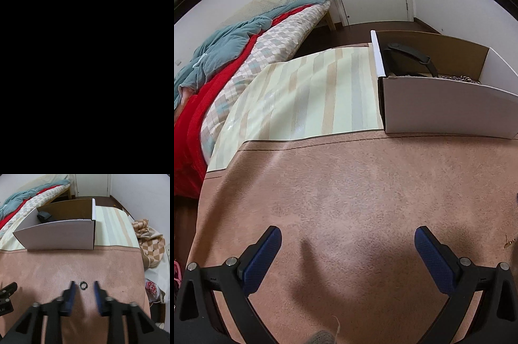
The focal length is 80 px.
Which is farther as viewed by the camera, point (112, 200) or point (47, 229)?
point (112, 200)

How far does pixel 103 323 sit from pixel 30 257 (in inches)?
8.08

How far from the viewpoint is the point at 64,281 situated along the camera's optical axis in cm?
13.2

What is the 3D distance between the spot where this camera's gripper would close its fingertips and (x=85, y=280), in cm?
0.8

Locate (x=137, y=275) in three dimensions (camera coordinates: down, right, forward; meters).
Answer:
(0.031, 0.101, 0.129)

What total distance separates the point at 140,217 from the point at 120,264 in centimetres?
100.6

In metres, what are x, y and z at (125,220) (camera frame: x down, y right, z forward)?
(-0.123, 0.125, 0.211)

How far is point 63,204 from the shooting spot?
0.587 feet

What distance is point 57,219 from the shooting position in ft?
0.730

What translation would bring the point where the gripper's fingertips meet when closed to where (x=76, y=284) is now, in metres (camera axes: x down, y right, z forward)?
(0.000, -0.015, 0.001)

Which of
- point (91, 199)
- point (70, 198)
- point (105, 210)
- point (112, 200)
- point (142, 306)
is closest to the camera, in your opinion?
point (142, 306)

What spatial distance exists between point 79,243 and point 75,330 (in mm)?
153

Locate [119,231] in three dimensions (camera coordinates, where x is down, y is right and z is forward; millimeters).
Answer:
(-73, 90, 190)

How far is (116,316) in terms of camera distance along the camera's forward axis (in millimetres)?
51

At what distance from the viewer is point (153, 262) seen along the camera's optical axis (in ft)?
1.237

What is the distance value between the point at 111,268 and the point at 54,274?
104mm

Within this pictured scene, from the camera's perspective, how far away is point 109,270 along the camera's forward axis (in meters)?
0.138

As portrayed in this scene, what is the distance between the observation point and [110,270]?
5.44 inches

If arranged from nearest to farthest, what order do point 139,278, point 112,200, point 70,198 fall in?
point 139,278, point 112,200, point 70,198

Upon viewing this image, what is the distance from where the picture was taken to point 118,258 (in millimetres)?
150

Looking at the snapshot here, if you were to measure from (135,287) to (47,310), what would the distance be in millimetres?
141

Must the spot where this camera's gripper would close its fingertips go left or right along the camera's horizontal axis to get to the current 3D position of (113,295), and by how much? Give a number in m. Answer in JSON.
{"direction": "right", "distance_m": 0.047}

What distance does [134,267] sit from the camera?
138 millimetres

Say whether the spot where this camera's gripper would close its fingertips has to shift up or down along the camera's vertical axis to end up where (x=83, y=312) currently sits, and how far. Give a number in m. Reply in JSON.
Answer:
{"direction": "down", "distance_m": 0.039}

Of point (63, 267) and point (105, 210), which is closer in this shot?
point (63, 267)

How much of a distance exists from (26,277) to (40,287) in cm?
4.8

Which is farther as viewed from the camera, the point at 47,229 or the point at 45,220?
the point at 45,220
